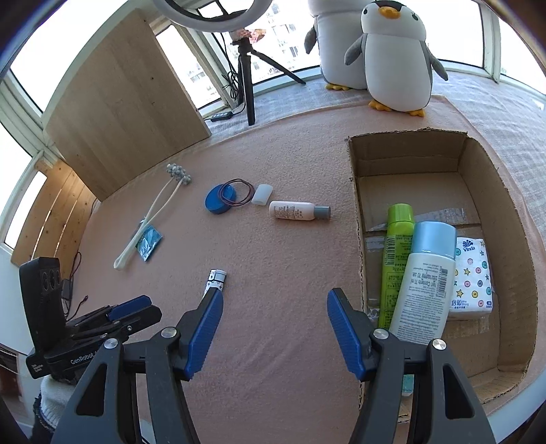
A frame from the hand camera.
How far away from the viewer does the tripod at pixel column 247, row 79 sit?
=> From the viewpoint of this photo, the tripod at pixel column 247, row 79 is 34.1 cm away.
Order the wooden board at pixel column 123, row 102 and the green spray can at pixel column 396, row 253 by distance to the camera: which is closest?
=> For the wooden board at pixel column 123, row 102 versus the green spray can at pixel column 396, row 253, closer to the camera is the green spray can.
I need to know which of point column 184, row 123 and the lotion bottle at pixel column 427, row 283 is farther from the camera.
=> From the camera's viewpoint, the farther of point column 184, row 123 and the lotion bottle at pixel column 427, row 283 is point column 184, row 123.
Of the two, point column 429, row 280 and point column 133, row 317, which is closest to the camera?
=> Of point column 429, row 280 and point column 133, row 317, nearest the camera position is point column 429, row 280.
